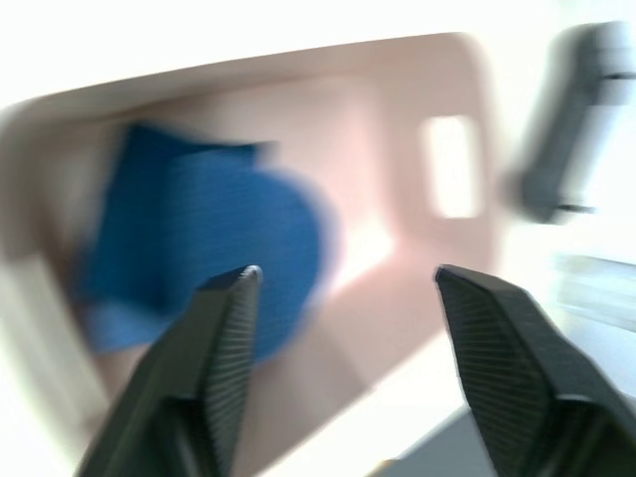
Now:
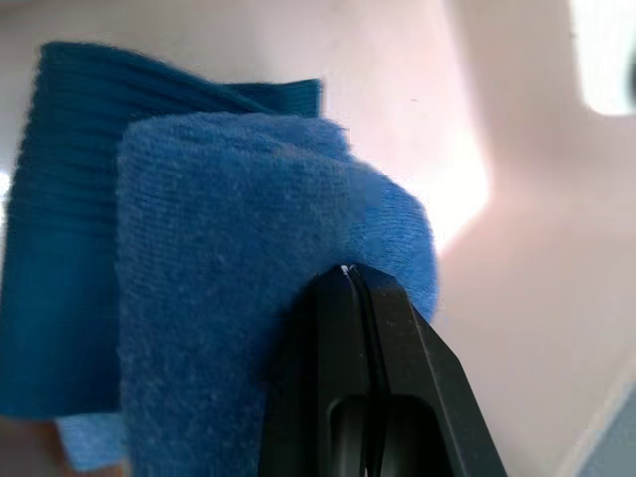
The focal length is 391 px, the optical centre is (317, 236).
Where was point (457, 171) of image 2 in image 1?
[371, 228]
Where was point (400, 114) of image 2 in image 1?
[335, 184]
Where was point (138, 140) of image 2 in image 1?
[184, 181]
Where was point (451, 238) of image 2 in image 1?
[361, 273]
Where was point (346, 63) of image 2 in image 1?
[302, 147]
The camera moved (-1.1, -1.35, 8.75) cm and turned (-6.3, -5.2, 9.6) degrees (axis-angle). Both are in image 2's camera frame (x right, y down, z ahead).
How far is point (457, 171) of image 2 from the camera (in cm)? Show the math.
In image 1: (371, 228)
Lens distortion: small
Corrected for the turn = (371, 228) rotated by (6.3, 5.2, -9.6) degrees = (402, 172)
Disparity in x = 402 - 457 = -55 px
Pixels from centre = 402 - 317 = 85 px
Depth = (focal length * move right - pixels from centre * move ahead) / disparity = (391 * (-1.1) - 85 * 8.75) / (-55) = (-430.1 - 743.75) / (-55) = -1173.85 / (-55) = 21.3 cm
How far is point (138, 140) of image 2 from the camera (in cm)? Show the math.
In image 1: (184, 181)
Lens distortion: small
Corrected for the turn = (184, 181) rotated by (6.3, 5.2, -9.6) degrees = (210, 159)
Disparity in x = 210 - 138 = 72 px
Pixels from centre = 210 - 317 = -107 px
Depth = (focal length * move right - pixels from centre * move ahead) / disparity = (391 * (-1.1) - (-107) * 8.75) / 72 = (-430.1 - (-936.25)) / 72 = 506.15 / 72 = 7.0 cm
